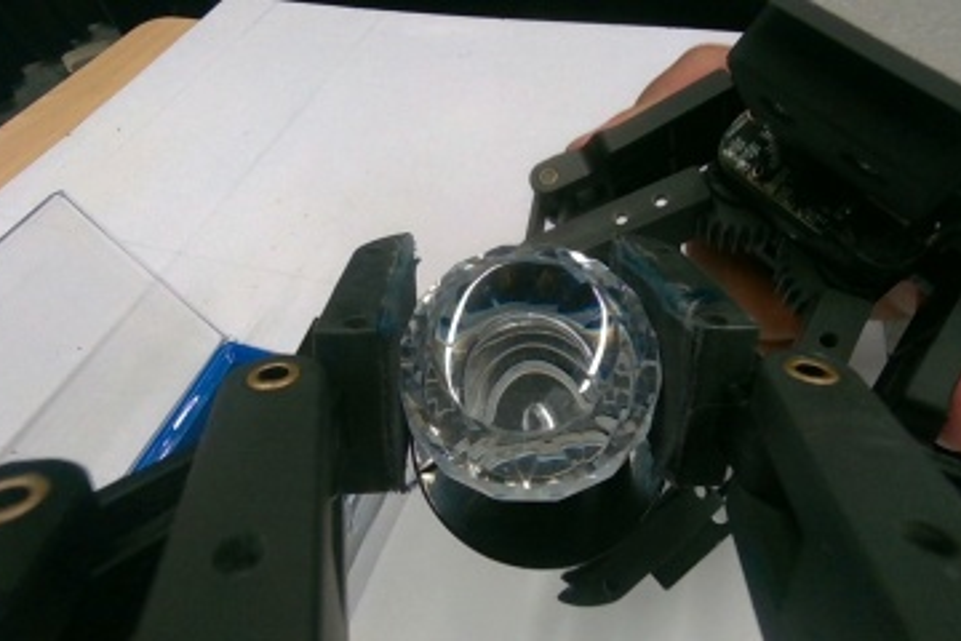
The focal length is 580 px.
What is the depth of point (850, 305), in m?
0.120
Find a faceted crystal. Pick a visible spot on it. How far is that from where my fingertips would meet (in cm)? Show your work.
Where the fingertips would meet: pixel (509, 296), depth ≈ 10.8 cm
Faceted crystal: pixel (527, 345), depth ≈ 9.2 cm
Forward = object depth − fingertip depth = 9.2 − 10.8 = -1.6 cm
Right of the fingertips ≈ 0.2 cm
Down from the fingertips ≈ 0.9 cm
Distance = √(forward² + right² + down²) = √((-1.6)² + 0.2² + 0.9²) = 1.8 cm
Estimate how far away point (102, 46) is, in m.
1.890
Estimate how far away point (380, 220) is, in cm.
31.5
